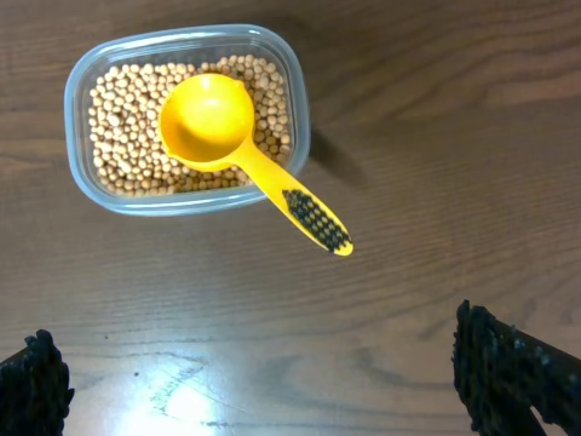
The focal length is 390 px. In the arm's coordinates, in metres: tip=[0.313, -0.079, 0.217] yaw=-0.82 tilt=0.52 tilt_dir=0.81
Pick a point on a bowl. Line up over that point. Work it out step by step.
Bowl: at (206, 42)
Spot straight below the gripper: (254, 282)
Offset right in the image ≈ -0.033 m
Offset up in the image ≈ 0.164 m
Image right, in the arm's axes = (cos(yaw), sin(yaw)) = (cos(-0.82), sin(-0.82)) = (0.682, -0.731)
Image up, in the arm's axes = (-sin(yaw), cos(yaw)) = (0.731, 0.682)
Move = offset right * image right + offset up * image up = -0.033 * (0.682, -0.731) + 0.164 * (0.731, 0.682) = (0.097, 0.136) m
Target = tip + move = (0.313, -0.079) + (0.097, 0.136) = (0.410, 0.057) m
Distance to move = sqrt(0.097^2 + 0.136^2) = 0.167 m
Already lined up (within 0.02 m)? 0.167 >= 0.02, so no
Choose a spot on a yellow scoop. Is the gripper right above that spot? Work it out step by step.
Yellow scoop: at (206, 115)
Spot straight below the gripper: (254, 282)
Offset right in the image ≈ -0.033 m
Offset up in the image ≈ 0.118 m
Image right, in the arm's axes = (cos(yaw), sin(yaw)) = (cos(-0.82), sin(-0.82)) = (0.682, -0.731)
Image up, in the arm's axes = (-sin(yaw), cos(yaw)) = (0.731, 0.682)
Move = offset right * image right + offset up * image up = -0.033 * (0.682, -0.731) + 0.118 * (0.731, 0.682) = (0.064, 0.105) m
Target = tip + move = (0.313, -0.079) + (0.064, 0.105) = (0.377, 0.026) m
Distance to move = sqrt(0.064^2 + 0.105^2) = 0.123 m
Lined up (within 0.02 m)? 0.123 >= 0.02, so no
